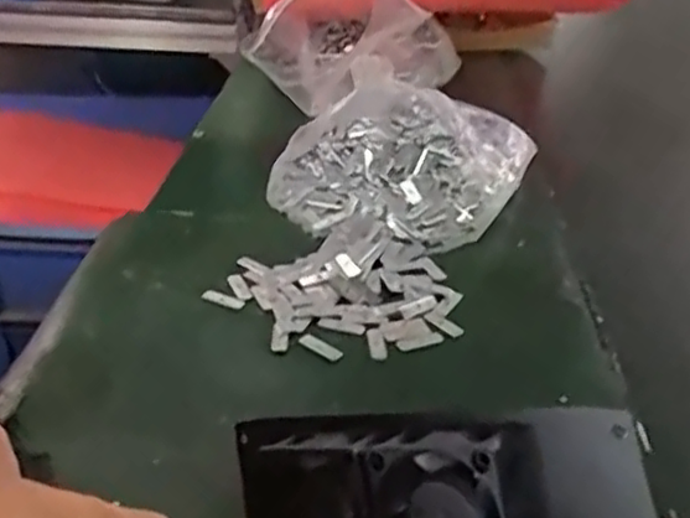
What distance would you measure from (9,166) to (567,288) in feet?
2.720

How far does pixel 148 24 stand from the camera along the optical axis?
1012mm

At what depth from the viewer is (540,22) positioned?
89.0cm

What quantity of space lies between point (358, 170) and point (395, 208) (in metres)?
0.049

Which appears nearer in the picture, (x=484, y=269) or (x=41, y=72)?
(x=484, y=269)

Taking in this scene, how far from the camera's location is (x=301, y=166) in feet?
1.864

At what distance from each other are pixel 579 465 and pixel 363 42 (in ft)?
1.752

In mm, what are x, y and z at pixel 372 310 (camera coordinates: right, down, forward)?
(15, 28, 428)

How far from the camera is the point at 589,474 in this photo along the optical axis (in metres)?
0.203

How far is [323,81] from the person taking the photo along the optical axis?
68.3cm

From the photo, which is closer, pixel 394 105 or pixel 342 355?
pixel 342 355

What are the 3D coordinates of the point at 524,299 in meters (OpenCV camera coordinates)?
(0.102, 0.023, 0.441)

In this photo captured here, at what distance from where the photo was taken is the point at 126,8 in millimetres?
1009

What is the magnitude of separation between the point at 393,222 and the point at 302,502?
27.8 centimetres

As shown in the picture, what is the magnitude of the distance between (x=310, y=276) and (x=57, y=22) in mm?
735

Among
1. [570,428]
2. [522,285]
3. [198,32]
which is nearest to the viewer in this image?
[570,428]

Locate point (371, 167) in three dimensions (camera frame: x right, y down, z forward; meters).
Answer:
(0.018, -0.063, 0.539)

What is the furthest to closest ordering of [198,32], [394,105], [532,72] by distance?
[198,32] → [532,72] → [394,105]

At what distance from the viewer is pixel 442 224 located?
50.0 cm

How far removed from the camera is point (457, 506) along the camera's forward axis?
20.6 cm

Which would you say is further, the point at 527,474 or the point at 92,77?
the point at 92,77

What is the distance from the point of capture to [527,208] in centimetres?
54.1

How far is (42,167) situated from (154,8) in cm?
25.7
